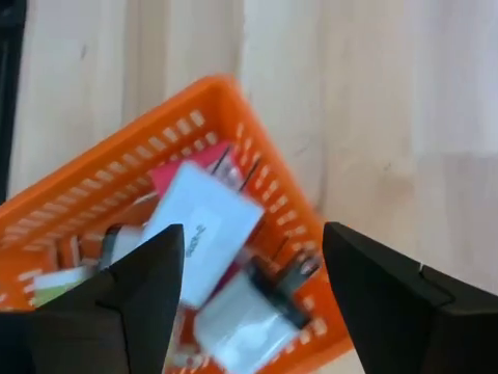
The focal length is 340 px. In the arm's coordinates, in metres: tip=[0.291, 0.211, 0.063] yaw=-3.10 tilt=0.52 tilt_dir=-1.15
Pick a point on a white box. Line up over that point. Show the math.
White box: pixel (200, 234)
Going straight down, the gripper lands at: (278, 235)
Offset right in the image ≈ -0.027 m
Offset up in the image ≈ 0.002 m
Image right, in the arm's axes = (cos(yaw), sin(yaw)) = (cos(-3.10), sin(-3.10)) = (-0.999, -0.042)
Image up, in the arm's axes = (-sin(yaw), cos(yaw)) = (0.042, -0.999)
Move = offset right × image right + offset up × image up = -0.027 × (-0.999, -0.042) + 0.002 × (0.042, -0.999) = (0.027, -0.001) m
New position = tip + move = (0.291, 0.211) + (0.027, -0.001) = (0.318, 0.210) m
Distance to move = √(0.027² + (-0.001)²) = 0.027 m
Lined up before moving (within 0.02 m)? 0.027 ≥ 0.02, so no
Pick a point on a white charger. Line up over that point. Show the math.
White charger: pixel (247, 311)
Going straight down, the gripper lands at: (278, 235)
Offset right in the image ≈ -0.008 m
Offset up in the image ≈ -0.027 m
Image right, in the arm's axes = (cos(yaw), sin(yaw)) = (cos(-3.10), sin(-3.10)) = (-0.999, -0.042)
Image up, in the arm's axes = (-sin(yaw), cos(yaw)) = (0.042, -0.999)
Move = offset right × image right + offset up × image up = -0.008 × (-0.999, -0.042) + (-0.027) × (0.042, -0.999) = (0.007, 0.027) m
New position = tip + move = (0.291, 0.211) + (0.007, 0.027) = (0.298, 0.238) m
Distance to move = √(0.007² + 0.027²) = 0.028 m
Lined up before moving (within 0.02 m)? 0.028 ≥ 0.02, so no
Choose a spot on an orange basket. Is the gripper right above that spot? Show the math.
Orange basket: pixel (23, 224)
Going straight down, the gripper lands at: (278, 235)
Offset right in the image ≈ -0.115 m
Offset up in the image ≈ 0.005 m
Image right, in the arm's axes = (cos(yaw), sin(yaw)) = (cos(-3.10), sin(-3.10)) = (-0.999, -0.042)
Image up, in the arm's axes = (-sin(yaw), cos(yaw)) = (0.042, -0.999)
Move = offset right × image right + offset up × image up = -0.115 × (-0.999, -0.042) + 0.005 × (0.042, -0.999) = (0.115, 0.000) m
New position = tip + move = (0.291, 0.211) + (0.115, 0.000) = (0.406, 0.211) m
Distance to move = √(0.115² + 0.000²) = 0.115 m
Lined up (within 0.02 m)? 0.115 ≥ 0.02, so no
